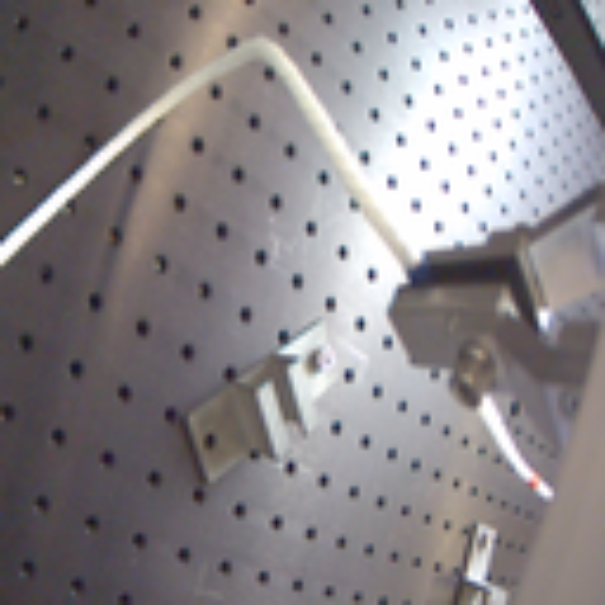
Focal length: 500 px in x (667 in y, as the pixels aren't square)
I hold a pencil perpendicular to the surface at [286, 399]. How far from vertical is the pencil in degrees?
90 degrees.

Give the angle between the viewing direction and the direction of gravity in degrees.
34 degrees.

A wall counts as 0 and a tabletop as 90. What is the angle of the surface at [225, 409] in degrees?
88 degrees.

